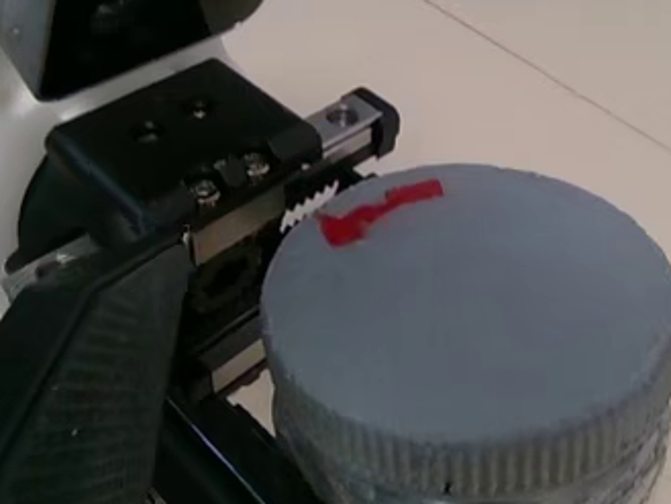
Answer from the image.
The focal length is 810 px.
est. distance point (156, 335) to the grey ribbed lid @ (466, 315) ... 0.033 m.
estimated 3D distance, point (557, 456) to point (188, 502) ... 0.057 m.
camera-to-point (188, 502) distance ... 0.115 m.
the grey ribbed lid @ (466, 315) depth ... 0.089 m.
estimated depth of point (557, 456) ... 0.079 m.
point (498, 25) to point (382, 211) straight line ... 0.419 m.
point (304, 396) depth value ... 0.086 m.
